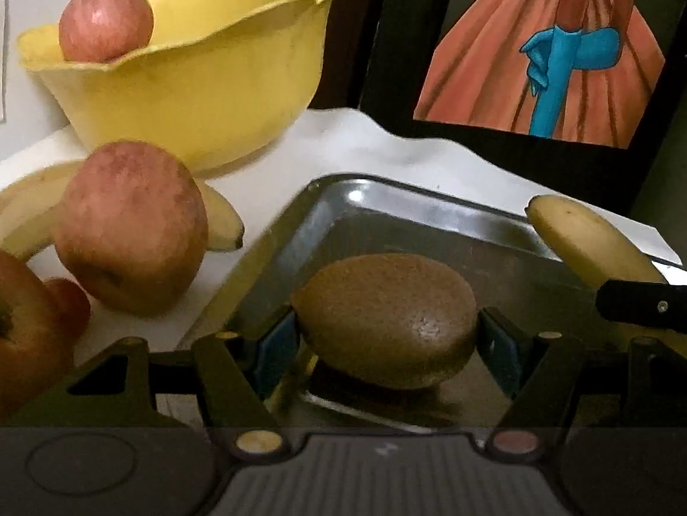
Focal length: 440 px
Question: Swinging the camera left or right would put the yellow bowl seen at (228,69) closer to the centre of view. Which is it?
Answer: Left.

Question: Does the banana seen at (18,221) lie within pixel columns width / 2 to width?
Answer: No.

Question: To nest the brown kiwi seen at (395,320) onto the banana, which horizontal direction must the brown kiwi move as the camera sees it: left or right?
Answer: Left.

